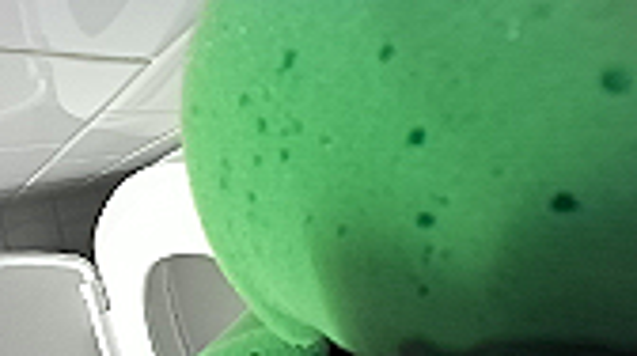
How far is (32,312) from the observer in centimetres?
46.3

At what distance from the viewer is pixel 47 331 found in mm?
463

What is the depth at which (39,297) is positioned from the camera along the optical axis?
469 mm

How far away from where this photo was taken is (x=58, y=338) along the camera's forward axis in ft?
1.525
